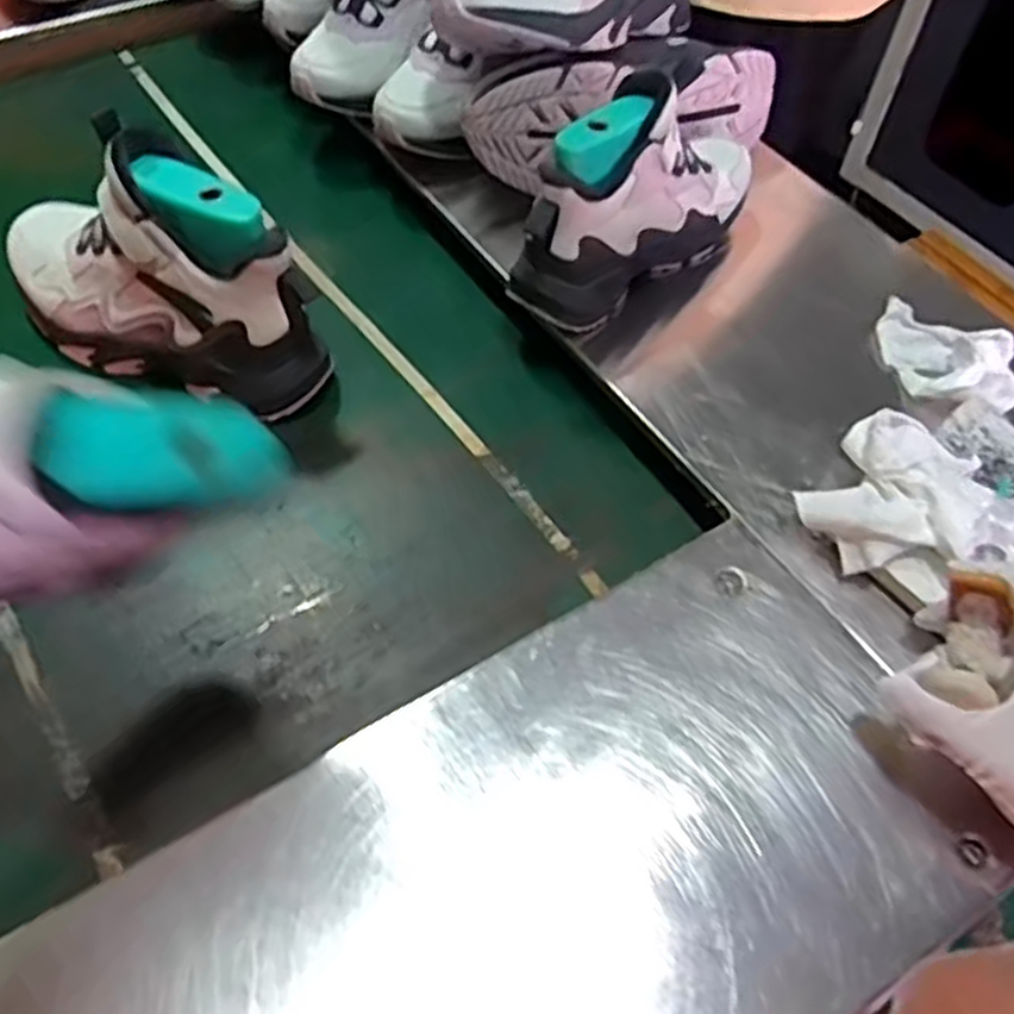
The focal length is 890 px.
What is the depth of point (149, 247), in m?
0.55
